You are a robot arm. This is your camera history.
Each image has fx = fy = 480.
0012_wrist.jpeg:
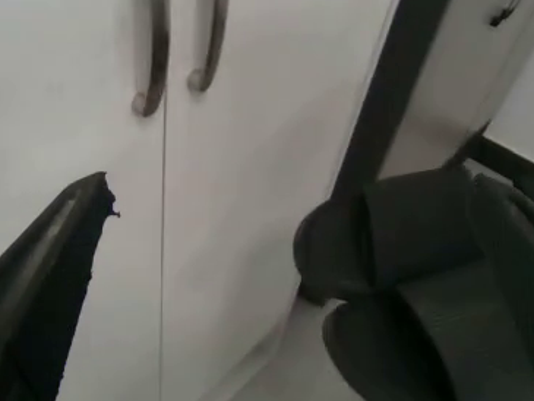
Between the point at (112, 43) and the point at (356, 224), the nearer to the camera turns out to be the point at (112, 43).
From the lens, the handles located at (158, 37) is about 231 mm away.
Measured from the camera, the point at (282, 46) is 347 mm away.
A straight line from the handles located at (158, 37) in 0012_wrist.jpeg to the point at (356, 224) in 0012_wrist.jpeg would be 217 mm long.
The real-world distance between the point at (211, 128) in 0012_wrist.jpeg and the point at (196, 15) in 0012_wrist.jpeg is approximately 83 mm.
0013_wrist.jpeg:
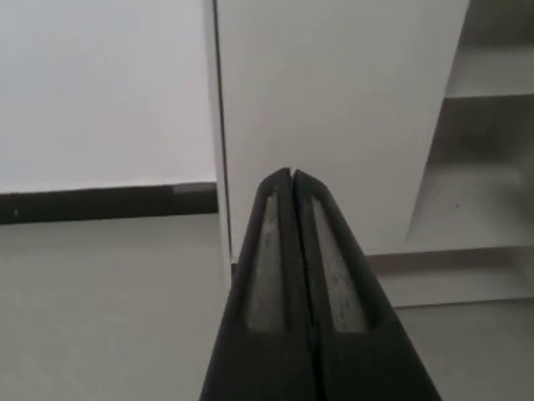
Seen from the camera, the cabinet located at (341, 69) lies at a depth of 469 mm.
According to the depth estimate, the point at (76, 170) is 786 mm from the camera.
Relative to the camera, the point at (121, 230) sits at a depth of 820 mm.
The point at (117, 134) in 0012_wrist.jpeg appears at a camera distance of 240 mm.
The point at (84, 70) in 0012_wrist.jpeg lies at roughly 205 mm from the camera.
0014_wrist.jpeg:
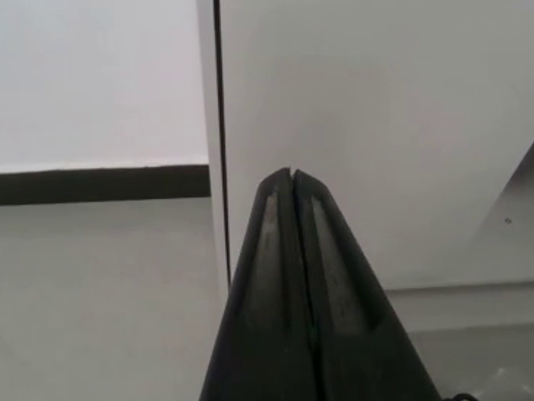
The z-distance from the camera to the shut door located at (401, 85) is 312 mm.
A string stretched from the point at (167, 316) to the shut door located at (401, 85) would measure 433 mm.
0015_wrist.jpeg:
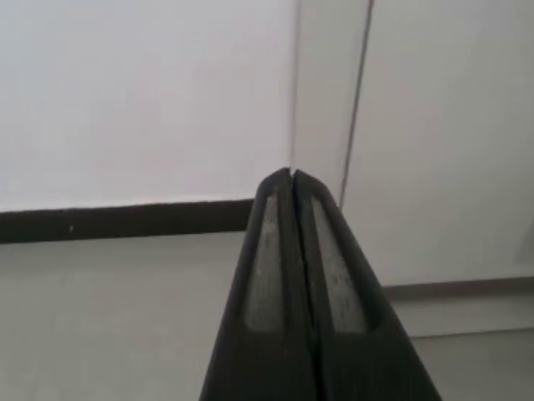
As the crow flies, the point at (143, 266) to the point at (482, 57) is 561 mm.
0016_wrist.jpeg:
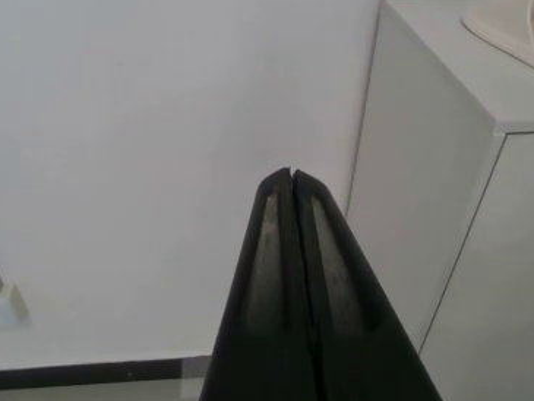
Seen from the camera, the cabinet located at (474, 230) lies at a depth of 370 mm.
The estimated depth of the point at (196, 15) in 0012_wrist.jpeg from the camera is 257 mm.
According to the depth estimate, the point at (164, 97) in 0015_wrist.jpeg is 669 mm from the camera.
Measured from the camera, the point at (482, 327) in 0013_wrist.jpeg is 714 mm away.
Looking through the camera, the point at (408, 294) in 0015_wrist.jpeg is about 717 mm away.
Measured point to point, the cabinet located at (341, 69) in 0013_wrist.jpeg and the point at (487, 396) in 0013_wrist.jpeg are 477 mm apart.
